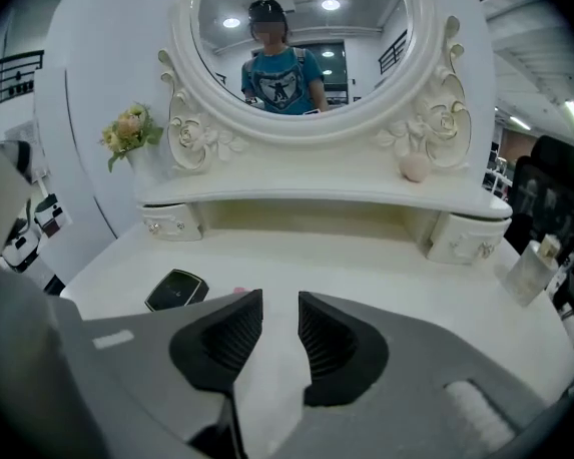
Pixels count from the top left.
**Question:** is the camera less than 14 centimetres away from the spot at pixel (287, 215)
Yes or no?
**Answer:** no

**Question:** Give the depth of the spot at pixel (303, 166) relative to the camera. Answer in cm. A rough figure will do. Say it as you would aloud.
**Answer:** twenty-seven centimetres

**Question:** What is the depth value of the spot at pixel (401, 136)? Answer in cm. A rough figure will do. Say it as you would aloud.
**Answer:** twenty centimetres

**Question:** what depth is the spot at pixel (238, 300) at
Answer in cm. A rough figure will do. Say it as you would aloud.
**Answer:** nine centimetres

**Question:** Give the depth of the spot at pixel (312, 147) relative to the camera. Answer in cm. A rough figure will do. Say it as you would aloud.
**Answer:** twenty-five centimetres

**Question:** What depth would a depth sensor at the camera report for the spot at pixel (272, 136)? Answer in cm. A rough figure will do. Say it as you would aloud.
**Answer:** twenty-four centimetres

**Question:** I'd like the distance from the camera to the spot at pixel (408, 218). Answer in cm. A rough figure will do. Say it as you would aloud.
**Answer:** twenty-four centimetres

